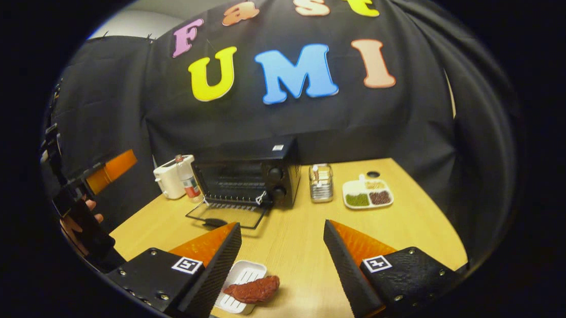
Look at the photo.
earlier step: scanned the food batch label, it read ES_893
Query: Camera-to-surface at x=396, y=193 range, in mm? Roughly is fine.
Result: 420 mm
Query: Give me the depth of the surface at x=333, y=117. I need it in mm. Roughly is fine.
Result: 661 mm
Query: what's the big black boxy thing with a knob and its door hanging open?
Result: a toaster oven
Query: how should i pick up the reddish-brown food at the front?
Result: grip it gently around the middle so it doesn't get squashed or slip.
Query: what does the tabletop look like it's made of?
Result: light wood or wood laminate
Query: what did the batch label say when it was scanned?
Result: ES_893
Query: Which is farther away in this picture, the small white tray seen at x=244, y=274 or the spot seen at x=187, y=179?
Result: the spot seen at x=187, y=179
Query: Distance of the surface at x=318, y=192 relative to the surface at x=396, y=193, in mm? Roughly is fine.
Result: 257 mm
